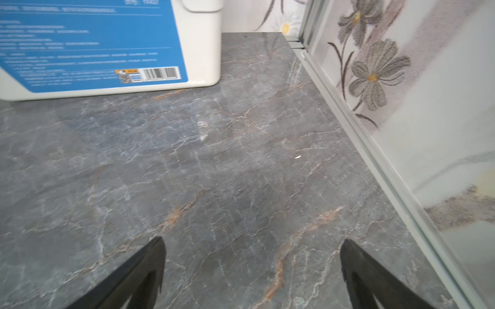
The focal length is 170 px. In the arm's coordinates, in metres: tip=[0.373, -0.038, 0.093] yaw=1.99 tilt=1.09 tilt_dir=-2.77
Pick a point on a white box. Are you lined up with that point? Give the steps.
White box: at (197, 53)
Where the gripper would land if lowered straight down: (243, 264)
Gap right in the picture ≈ -0.069 m
Gap up in the picture ≈ 0.207 m
Picture right, in the arm's axes = (cos(yaw), sin(yaw)) = (cos(1.99), sin(1.99)) = (-0.407, 0.913)
Picture up, in the arm's axes = (-sin(yaw), cos(yaw)) = (-0.913, -0.407)
Move = gap right × picture right + gap up × picture up = -0.069 × (-0.407, 0.913) + 0.207 × (-0.913, -0.407) = (-0.161, -0.147) m
Goal = tip + move = (0.373, -0.038) + (-0.161, -0.147) = (0.212, -0.185) m
Length of the move = √((-0.161)² + (-0.147)²) = 0.218 m
Lined up (within 0.02 m)? 0.218 ≥ 0.02, so no
